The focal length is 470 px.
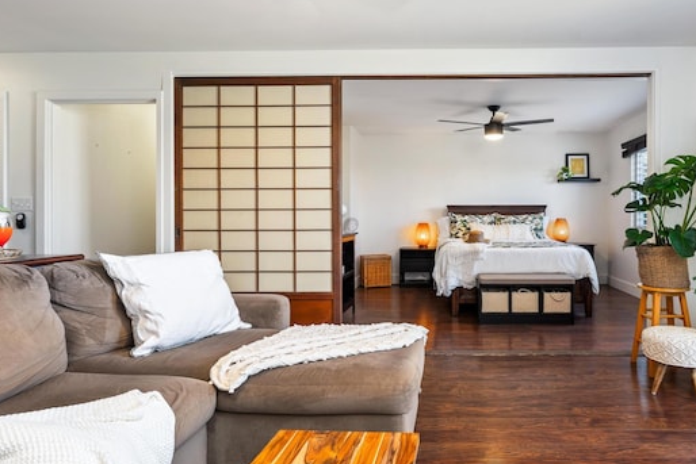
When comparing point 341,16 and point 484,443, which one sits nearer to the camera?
point 484,443

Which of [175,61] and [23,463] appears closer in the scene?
[23,463]

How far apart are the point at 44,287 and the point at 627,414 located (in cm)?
283

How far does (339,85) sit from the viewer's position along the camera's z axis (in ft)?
12.0

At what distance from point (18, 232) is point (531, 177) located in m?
6.32

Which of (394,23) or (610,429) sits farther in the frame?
(394,23)

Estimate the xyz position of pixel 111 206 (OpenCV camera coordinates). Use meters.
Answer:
(-2.17, -0.24, 4.46)

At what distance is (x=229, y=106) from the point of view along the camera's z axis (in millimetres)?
3815

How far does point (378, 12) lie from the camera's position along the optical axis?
2899 mm

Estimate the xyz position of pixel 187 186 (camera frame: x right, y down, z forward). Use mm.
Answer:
(-1279, -372, 3838)

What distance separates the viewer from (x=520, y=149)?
7019 mm

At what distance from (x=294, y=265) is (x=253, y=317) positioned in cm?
117

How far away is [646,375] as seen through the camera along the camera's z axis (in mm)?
2964

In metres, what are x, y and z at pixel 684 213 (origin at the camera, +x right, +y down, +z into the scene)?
(2.51, -0.14, 3.31)

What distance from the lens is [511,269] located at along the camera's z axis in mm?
4809

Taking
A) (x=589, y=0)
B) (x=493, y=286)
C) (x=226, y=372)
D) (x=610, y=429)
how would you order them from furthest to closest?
(x=493, y=286) > (x=589, y=0) > (x=610, y=429) > (x=226, y=372)

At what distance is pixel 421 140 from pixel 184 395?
612 cm

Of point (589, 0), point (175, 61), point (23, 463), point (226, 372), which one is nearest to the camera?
point (23, 463)

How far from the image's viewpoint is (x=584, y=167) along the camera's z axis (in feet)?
22.5

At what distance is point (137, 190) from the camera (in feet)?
15.2

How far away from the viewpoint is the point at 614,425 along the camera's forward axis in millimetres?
2283

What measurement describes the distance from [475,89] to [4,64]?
13.5 ft

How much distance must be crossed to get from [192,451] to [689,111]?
384 centimetres
